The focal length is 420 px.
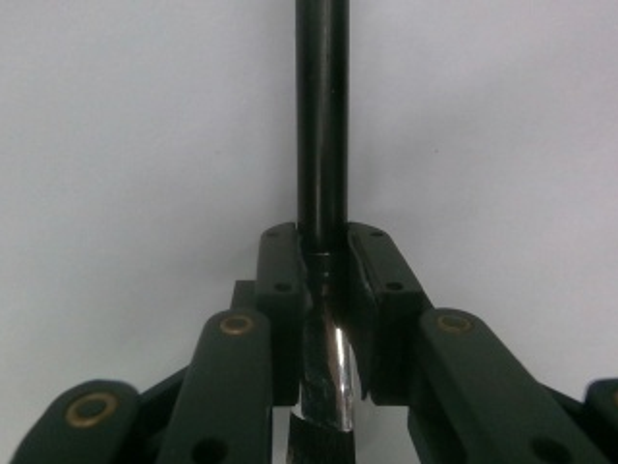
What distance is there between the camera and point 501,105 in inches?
5.04

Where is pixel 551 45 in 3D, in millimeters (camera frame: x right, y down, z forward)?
(72, -56, 129)

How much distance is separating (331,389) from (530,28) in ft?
0.385

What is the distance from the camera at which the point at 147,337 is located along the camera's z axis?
0.117 meters

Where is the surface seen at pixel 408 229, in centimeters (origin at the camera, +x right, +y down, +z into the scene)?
(2.9, -0.1, 12.7)

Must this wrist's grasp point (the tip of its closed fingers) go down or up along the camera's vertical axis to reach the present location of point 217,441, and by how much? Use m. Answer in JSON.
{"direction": "down", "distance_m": 0.016}

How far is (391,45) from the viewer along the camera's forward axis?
0.393 ft

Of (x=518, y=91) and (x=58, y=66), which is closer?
(x=58, y=66)

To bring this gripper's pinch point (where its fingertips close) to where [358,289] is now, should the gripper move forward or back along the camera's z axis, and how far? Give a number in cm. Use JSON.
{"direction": "back", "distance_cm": 3.2}

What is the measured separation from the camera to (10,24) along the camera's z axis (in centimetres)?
10.1

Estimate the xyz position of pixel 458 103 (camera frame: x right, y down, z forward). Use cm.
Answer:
(4.4, -3.8, 12.6)

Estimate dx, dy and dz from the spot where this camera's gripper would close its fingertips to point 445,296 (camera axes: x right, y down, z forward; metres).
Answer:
(0.039, 0.012, 0.018)

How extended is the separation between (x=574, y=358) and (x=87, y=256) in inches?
6.13

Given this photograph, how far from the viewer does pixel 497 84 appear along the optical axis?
0.127m

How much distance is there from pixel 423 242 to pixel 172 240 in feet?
0.242

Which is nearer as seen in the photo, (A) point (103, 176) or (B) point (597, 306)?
(A) point (103, 176)

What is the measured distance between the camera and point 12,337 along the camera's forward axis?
0.360 ft

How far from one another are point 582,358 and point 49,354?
166 millimetres

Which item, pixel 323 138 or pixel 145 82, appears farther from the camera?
pixel 145 82

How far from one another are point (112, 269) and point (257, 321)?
0.210ft

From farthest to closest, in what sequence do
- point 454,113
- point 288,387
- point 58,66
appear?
1. point 454,113
2. point 58,66
3. point 288,387

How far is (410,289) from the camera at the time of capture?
73 mm

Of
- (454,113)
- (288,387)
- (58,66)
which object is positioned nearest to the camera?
(288,387)

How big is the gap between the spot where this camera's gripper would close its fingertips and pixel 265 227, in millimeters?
18

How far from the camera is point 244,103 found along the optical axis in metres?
0.114

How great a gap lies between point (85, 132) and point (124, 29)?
0.029 meters

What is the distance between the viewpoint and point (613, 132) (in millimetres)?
136
